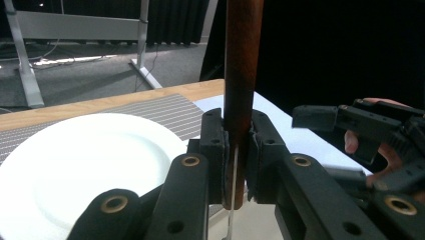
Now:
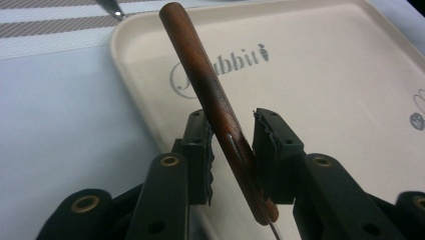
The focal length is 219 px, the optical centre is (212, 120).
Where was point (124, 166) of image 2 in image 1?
out of view
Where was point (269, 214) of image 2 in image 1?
on the gripper
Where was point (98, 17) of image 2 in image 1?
out of view
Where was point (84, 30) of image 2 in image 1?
out of view
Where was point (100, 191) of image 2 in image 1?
on the gripper
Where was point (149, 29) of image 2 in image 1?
out of view
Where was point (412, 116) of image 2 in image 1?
out of view
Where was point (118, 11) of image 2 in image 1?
out of view
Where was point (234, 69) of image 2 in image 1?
out of view
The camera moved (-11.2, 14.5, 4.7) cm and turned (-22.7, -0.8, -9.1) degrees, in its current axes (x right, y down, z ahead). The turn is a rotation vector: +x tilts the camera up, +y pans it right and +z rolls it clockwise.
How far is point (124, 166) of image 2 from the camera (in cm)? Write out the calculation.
Match in image 1: out of view, so can't triangulate
Depth ≈ 11.5 cm
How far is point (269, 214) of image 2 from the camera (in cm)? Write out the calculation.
Match in image 1: it moves with the camera, so can't triangulate
Depth ≈ 9.0 cm
